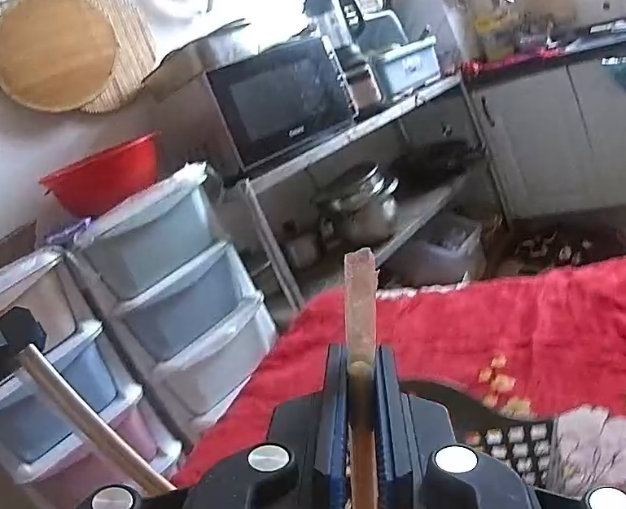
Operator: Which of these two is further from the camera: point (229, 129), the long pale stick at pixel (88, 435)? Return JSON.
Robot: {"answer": "point (229, 129)"}
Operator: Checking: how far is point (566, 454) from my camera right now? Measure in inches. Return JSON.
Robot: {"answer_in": 13.7}
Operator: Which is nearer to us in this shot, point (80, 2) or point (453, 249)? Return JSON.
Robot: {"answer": "point (80, 2)"}
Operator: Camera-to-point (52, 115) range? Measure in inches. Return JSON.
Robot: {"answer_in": 45.7}
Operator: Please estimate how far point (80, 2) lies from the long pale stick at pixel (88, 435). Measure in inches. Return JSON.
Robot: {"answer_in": 54.1}
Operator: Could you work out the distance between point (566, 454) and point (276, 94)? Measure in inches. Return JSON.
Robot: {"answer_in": 41.9}
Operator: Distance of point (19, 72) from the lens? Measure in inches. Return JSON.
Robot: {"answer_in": 41.8}
